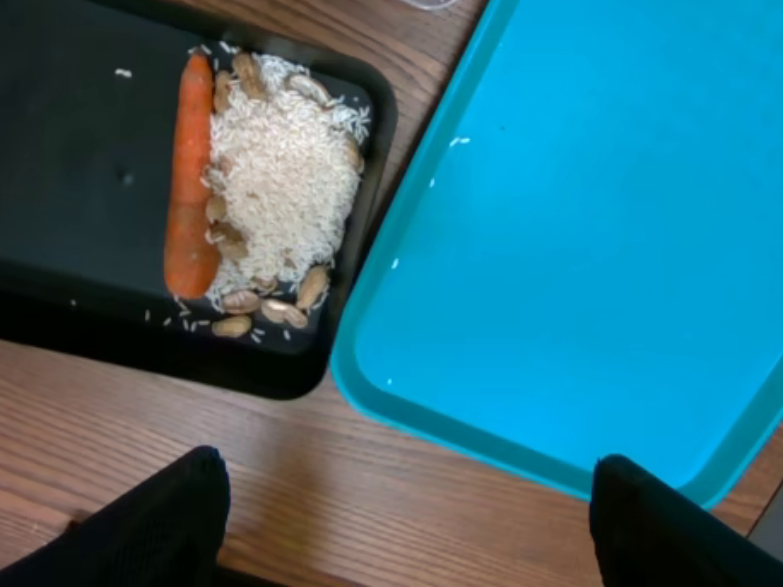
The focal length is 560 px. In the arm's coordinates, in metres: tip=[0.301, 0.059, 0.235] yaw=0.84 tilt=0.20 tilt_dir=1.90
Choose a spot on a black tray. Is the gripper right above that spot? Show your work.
Black tray: at (21, 151)
Where the gripper would land: (369, 225)
Gap right in the image ≈ -0.187 m
Gap up in the image ≈ 0.041 m
Image right, in the arm's axes = (cos(yaw), sin(yaw)) = (cos(0.84), sin(0.84)) = (0.667, 0.745)
Image up, in the arm's axes = (-sin(yaw), cos(yaw)) = (-0.745, 0.667)
Move = gap right * image right + gap up * image up = -0.187 * (0.667, 0.745) + 0.041 * (-0.745, 0.667) = (-0.155, -0.112) m
Goal = tip + move = (0.301, 0.059) + (-0.155, -0.112) = (0.146, -0.053) m
Length of the move = sqrt((-0.155)^2 + (-0.112)^2) = 0.191 m
Lined up (within 0.02 m)? 0.191 >= 0.02, so no
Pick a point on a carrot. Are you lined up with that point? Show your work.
Carrot: at (192, 255)
Where the gripper would land: (369, 225)
Gap right in the image ≈ -0.093 m
Gap up in the image ≈ -0.011 m
Image right, in the arm's axes = (cos(yaw), sin(yaw)) = (cos(0.84), sin(0.84)) = (0.667, 0.745)
Image up, in the arm's axes = (-sin(yaw), cos(yaw)) = (-0.745, 0.667)
Move = gap right * image right + gap up * image up = -0.093 * (0.667, 0.745) + (-0.011) * (-0.745, 0.667) = (-0.054, -0.077) m
Goal = tip + move = (0.301, 0.059) + (-0.054, -0.077) = (0.247, -0.018) m
Length of the move = sqrt((-0.054)^2 + (-0.077)^2) = 0.094 m
Lined up (within 0.02 m)? 0.094 >= 0.02, so no
